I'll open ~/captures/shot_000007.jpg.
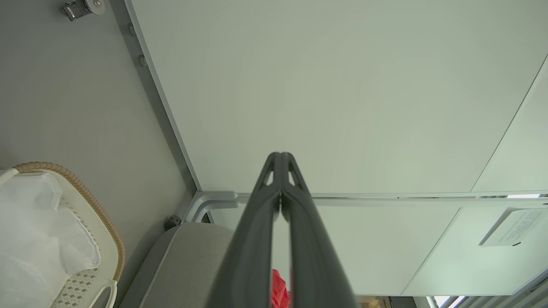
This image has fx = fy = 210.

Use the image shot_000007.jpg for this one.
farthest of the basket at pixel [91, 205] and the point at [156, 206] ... point at [156, 206]
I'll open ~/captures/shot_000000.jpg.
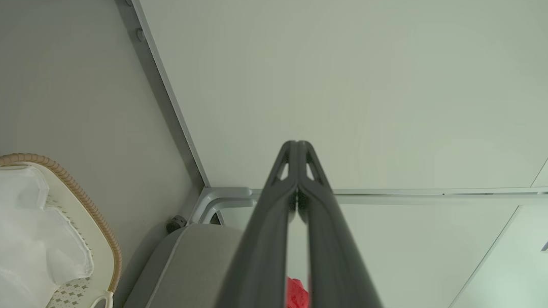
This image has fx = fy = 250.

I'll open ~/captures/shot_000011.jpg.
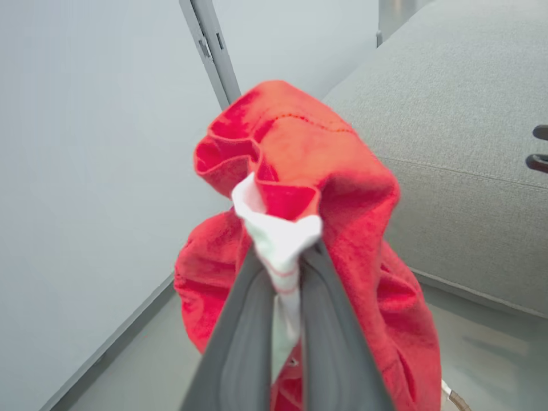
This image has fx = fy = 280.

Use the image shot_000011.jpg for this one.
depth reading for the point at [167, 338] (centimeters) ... 65.1
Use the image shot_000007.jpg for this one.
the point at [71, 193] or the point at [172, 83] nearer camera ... point at [71, 193]
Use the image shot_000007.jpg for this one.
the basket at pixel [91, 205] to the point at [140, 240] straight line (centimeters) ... 38.4
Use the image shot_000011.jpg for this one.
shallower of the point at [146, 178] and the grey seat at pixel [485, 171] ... grey seat at pixel [485, 171]
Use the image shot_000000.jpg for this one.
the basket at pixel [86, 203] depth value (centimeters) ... 39.5
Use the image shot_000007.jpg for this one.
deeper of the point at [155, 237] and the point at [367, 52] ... point at [155, 237]
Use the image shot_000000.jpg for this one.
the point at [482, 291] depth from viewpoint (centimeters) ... 120.4
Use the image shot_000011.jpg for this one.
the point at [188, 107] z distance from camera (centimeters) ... 61.2
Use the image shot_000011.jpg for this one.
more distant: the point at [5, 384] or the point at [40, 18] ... point at [5, 384]
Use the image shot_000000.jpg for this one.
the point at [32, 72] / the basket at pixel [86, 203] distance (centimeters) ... 26.9
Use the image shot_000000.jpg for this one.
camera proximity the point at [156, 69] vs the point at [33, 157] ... point at [33, 157]
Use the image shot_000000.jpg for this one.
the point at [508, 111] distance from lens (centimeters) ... 59.3
